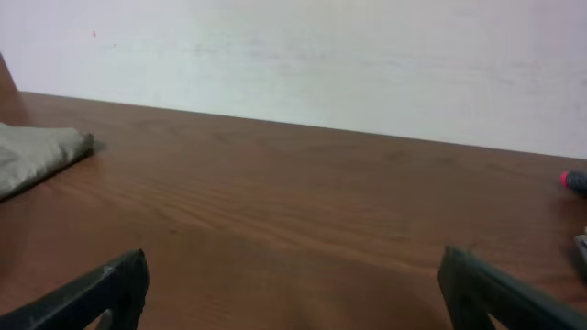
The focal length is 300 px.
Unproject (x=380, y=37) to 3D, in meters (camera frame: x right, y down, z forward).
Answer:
(0.154, -0.218, 0.509)

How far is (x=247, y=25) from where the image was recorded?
1.867 feet

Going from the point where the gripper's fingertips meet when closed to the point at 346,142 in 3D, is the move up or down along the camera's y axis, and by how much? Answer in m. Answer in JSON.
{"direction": "up", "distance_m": 0.074}

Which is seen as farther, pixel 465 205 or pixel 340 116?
pixel 340 116

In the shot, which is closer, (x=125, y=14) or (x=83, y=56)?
(x=125, y=14)

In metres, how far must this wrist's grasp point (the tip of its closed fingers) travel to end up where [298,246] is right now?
0.244

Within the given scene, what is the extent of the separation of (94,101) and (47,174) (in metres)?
0.395

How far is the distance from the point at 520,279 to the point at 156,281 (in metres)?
0.360

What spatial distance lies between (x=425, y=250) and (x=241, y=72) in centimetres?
47.7

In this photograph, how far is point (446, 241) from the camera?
0.337 metres

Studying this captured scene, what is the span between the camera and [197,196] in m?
0.410

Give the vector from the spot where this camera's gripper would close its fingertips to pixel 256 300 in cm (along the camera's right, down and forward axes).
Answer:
(-3.2, 9.1, 17.9)

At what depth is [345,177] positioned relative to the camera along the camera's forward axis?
45.4 centimetres

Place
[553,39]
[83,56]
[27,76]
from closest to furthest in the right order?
[553,39] < [83,56] < [27,76]

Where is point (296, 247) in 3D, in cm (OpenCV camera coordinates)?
(0.7, 9.3, 33.1)

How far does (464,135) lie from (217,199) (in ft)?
1.477

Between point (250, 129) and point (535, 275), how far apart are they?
19.12 inches

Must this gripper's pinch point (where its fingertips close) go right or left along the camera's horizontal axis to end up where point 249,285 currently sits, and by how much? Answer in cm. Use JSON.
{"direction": "left", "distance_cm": 4.0}

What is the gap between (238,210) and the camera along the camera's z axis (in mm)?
386

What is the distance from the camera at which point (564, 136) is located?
49.5 centimetres

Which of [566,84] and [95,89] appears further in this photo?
[95,89]

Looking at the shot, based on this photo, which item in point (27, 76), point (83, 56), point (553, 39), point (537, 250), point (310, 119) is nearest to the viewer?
point (537, 250)

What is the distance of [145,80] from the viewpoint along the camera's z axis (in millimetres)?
703

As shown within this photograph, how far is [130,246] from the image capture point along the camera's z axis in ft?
1.082

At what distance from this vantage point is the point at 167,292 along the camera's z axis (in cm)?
28.0

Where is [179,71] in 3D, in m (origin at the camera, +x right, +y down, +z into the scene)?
(-0.249, -0.205, 0.662)

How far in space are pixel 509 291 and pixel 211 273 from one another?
27.9 centimetres
